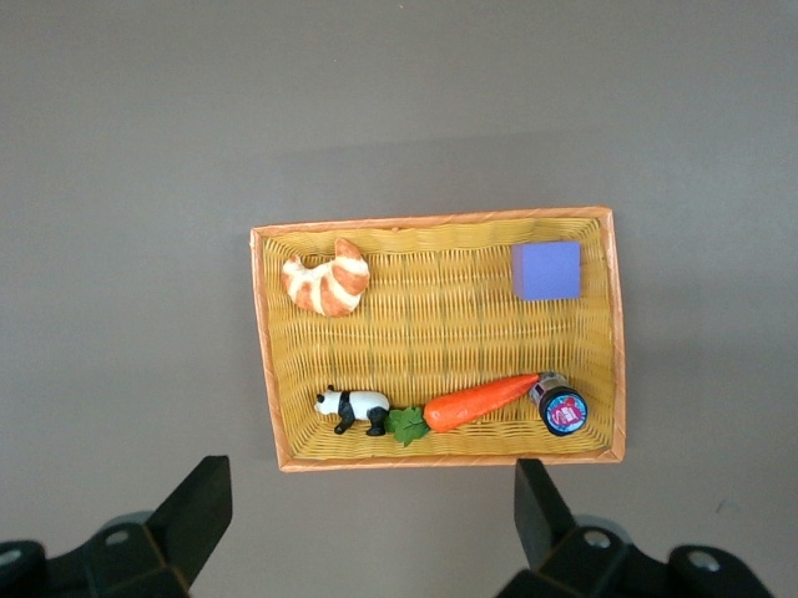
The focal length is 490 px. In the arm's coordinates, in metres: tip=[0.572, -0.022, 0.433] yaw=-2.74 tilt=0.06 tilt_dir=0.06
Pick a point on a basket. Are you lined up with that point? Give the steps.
Basket: at (439, 327)
Going straight down, the gripper lands at: (416, 331)
Error right in the picture ≈ 0.028 m
Error up in the picture ≈ 0.005 m
Picture right, in the arm's axes = (cos(yaw), sin(yaw)) = (cos(-2.74), sin(-2.74)) = (-0.920, -0.391)
Picture up, in the arm's axes = (-sin(yaw), cos(yaw)) = (0.391, -0.920)
Move = error right × picture right + error up × picture up = 0.028 × (-0.920, -0.391) + 0.005 × (0.391, -0.920) = (-0.024, -0.016) m
Goal = tip + move = (0.572, -0.022) + (-0.024, -0.016) = (0.548, -0.038) m
Length of the move = √((-0.024)² + (-0.016)²) = 0.029 m
Lined up (within 0.02 m)? 0.029 ≥ 0.02, so no
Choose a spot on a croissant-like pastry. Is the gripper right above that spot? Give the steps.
Croissant-like pastry: at (328, 289)
Going straight down, the gripper lands at: (416, 331)
Error right in the picture ≈ -0.096 m
Error up in the picture ≈ 0.055 m
Picture right, in the arm's axes = (cos(yaw), sin(yaw)) = (cos(-2.74), sin(-2.74)) = (-0.920, -0.391)
Picture up, in the arm's axes = (-sin(yaw), cos(yaw)) = (0.391, -0.920)
Move = error right × picture right + error up × picture up = -0.096 × (-0.920, -0.391) + 0.055 × (0.391, -0.920) = (0.110, -0.013) m
Goal = tip + move = (0.572, -0.022) + (0.110, -0.013) = (0.682, -0.035) m
Length of the move = √(0.110² + (-0.013)²) = 0.111 m
Lined up (within 0.02 m)? 0.111 ≥ 0.02, so no
